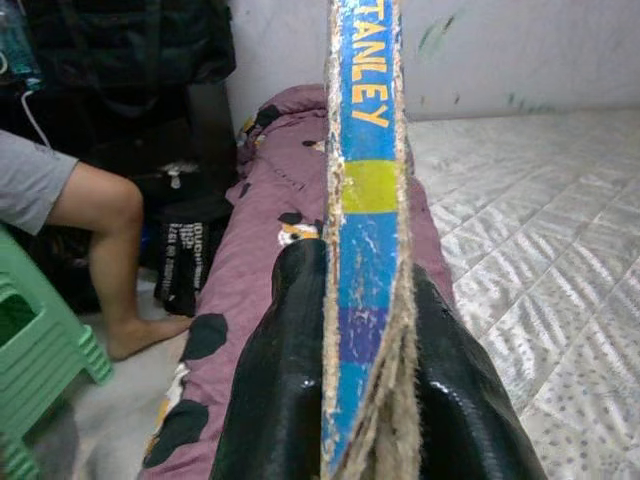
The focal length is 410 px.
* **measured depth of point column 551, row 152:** 108 centimetres
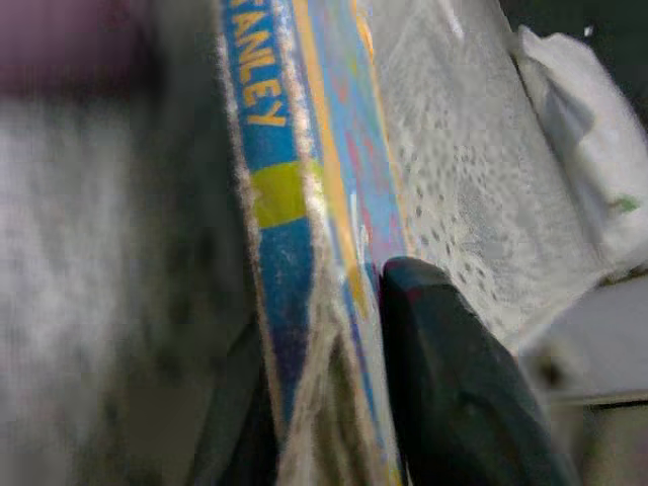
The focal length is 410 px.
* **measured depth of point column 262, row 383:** 6 centimetres
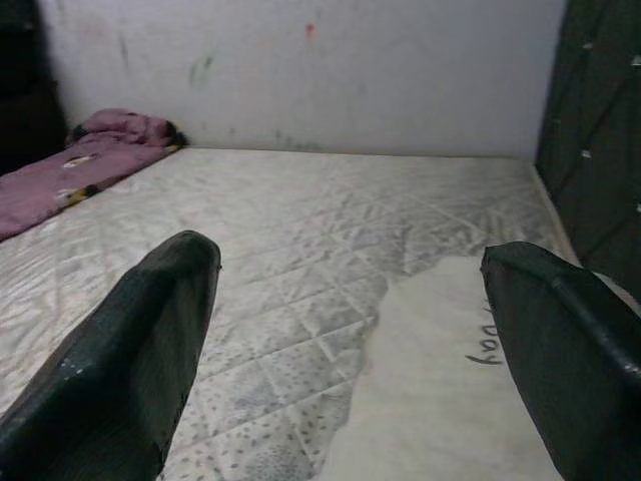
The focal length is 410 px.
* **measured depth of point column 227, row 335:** 65 centimetres
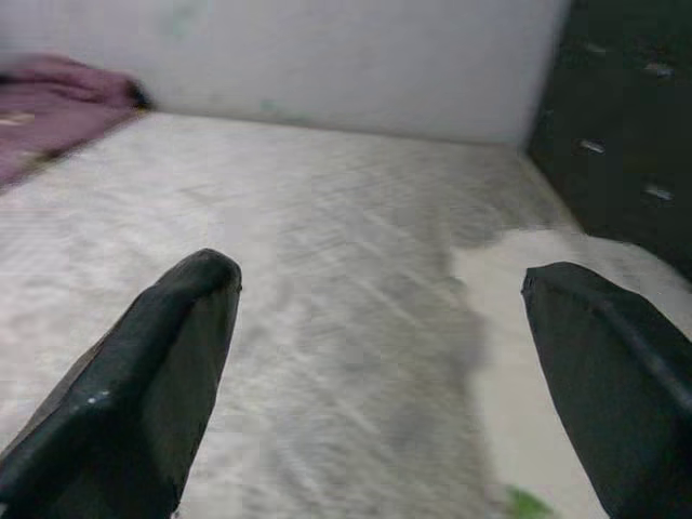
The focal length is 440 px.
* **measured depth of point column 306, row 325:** 66 centimetres
